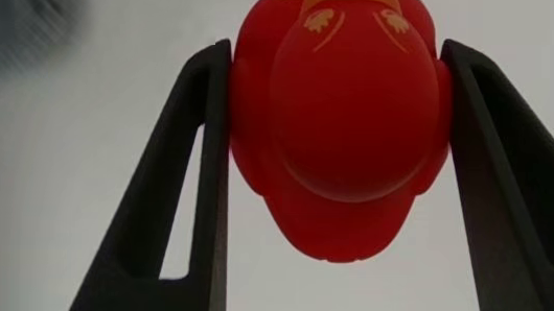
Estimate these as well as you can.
measured distance the surface at (39,86) to the surface at (8,185): 0.036 m
est. distance the surface at (274,236) to the surface at (206,6): 0.086 m
the surface at (534,26)–the surface at (201,8) distance: 0.122 m
